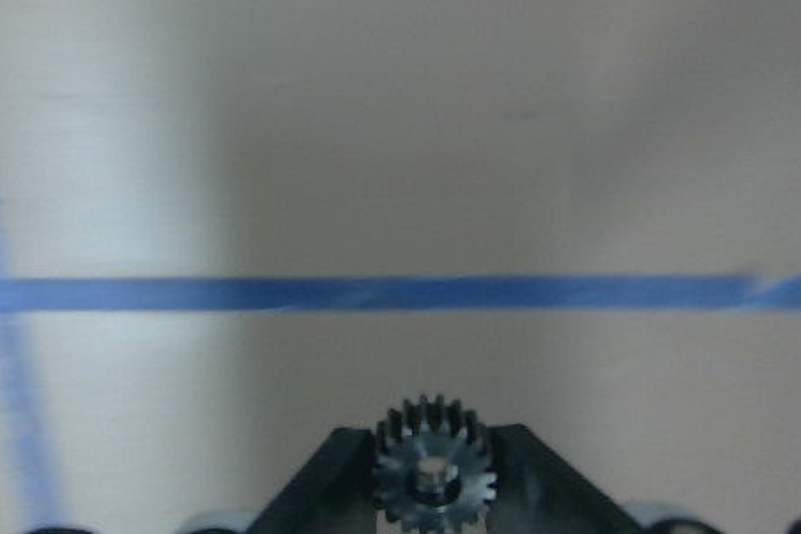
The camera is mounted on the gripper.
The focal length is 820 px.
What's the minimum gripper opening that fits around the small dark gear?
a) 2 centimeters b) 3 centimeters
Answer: a)
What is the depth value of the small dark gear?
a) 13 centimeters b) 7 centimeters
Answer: a)
